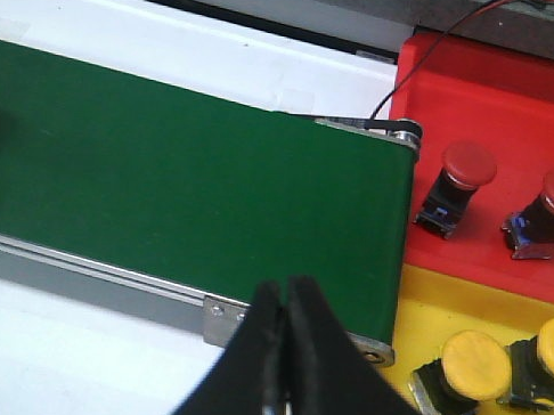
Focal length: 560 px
Input: what depth is the surface at x=138, y=348 at
(1) 23.2 cm
(2) 37.6 cm
Output: 2
Input: Is it the case that the red tray at x=513, y=94 lies farther from the camera than the surface at x=68, y=276?
(1) No
(2) Yes
Output: 2
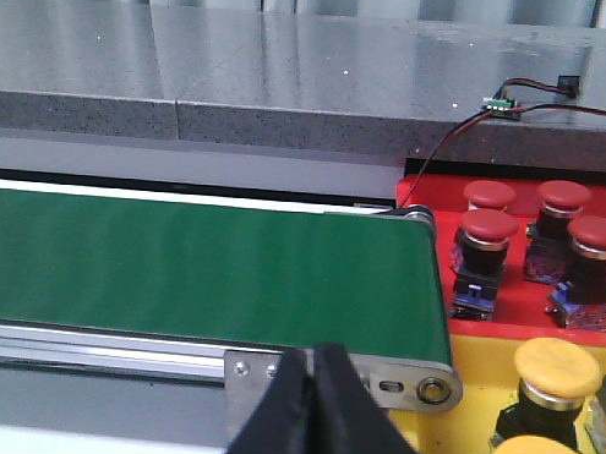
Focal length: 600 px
Input: what depth is the yellow tray at x=476, y=409 at
(1) 5.5 cm
(2) 35.4 cm
(3) 19.0 cm
(4) 10.2 cm
Output: 2
Input: Is it the case that the surface at x=468, y=283 lies farther from the camera than the surface at x=229, y=289?
(1) No
(2) Yes
Output: 2
